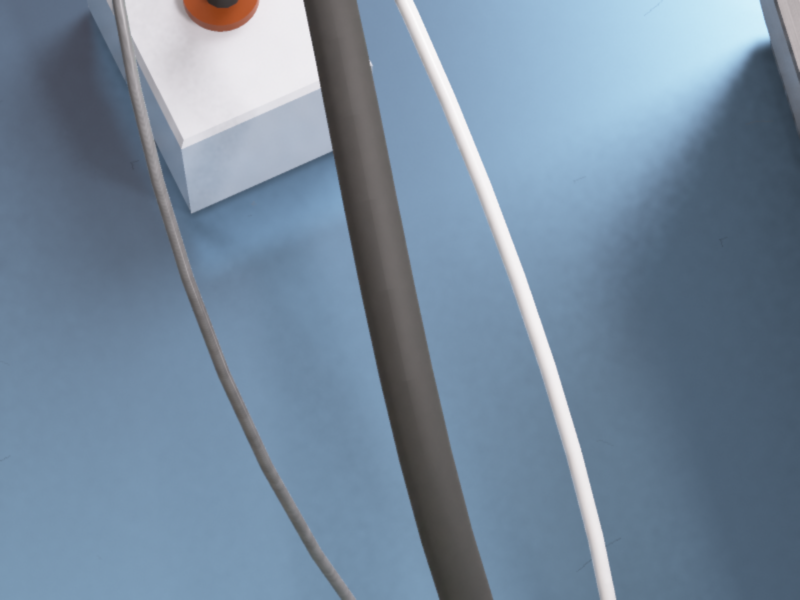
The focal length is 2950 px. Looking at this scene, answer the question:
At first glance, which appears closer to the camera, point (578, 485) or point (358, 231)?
point (358, 231)

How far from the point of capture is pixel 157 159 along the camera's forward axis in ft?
2.564

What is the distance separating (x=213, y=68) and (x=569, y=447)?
19.3 centimetres

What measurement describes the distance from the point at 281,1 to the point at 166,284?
10.9 cm

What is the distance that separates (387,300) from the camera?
714mm

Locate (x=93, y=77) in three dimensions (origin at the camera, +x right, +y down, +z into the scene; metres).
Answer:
(-0.111, -0.081, 1.070)

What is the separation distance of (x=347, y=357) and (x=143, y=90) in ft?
0.384

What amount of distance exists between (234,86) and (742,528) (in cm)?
23.0

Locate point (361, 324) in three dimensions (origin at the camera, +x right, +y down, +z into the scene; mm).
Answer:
(-14, 9, 1038)

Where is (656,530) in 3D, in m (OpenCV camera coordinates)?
(0.088, 0.079, 1.012)

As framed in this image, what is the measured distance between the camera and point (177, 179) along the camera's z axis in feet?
3.429

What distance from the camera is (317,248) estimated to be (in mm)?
1048

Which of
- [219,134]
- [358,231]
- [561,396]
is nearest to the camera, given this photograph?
[358,231]

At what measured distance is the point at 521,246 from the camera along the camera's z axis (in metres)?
1.048

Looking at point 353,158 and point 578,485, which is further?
point 578,485

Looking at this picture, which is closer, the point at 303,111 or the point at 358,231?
the point at 358,231

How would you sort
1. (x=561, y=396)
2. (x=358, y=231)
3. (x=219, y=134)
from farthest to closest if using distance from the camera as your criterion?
(x=219, y=134), (x=561, y=396), (x=358, y=231)

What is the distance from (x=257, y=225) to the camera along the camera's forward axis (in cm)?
105.1

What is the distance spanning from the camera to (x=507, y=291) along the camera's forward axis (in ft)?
3.420

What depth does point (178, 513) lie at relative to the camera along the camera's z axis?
101.3 cm

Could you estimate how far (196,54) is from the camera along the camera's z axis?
3.302 feet

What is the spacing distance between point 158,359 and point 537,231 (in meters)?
0.142

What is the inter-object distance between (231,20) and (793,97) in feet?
0.629
